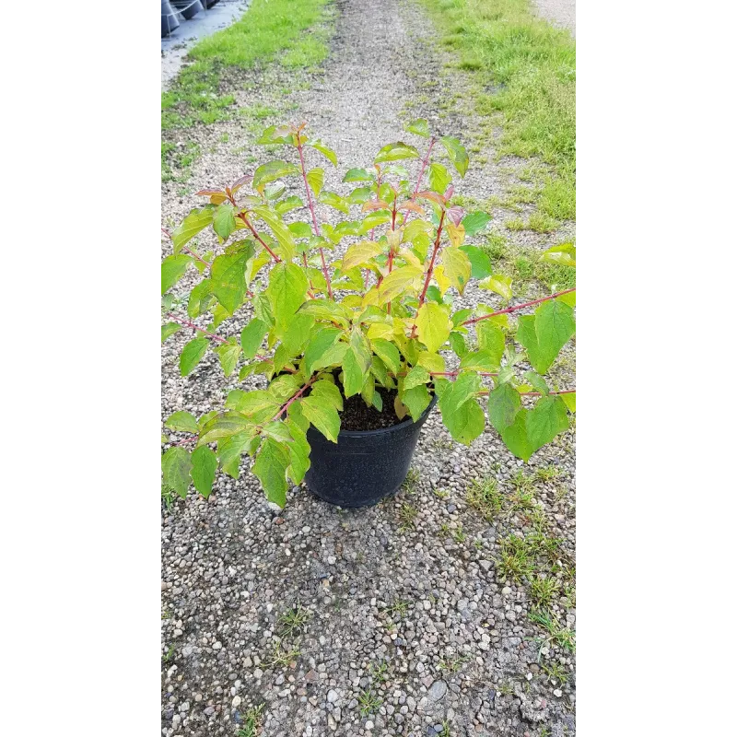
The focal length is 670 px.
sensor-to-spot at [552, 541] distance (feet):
5
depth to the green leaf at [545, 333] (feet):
3
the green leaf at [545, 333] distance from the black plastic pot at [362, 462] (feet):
2
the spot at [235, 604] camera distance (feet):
4
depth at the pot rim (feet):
4
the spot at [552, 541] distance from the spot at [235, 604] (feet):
2
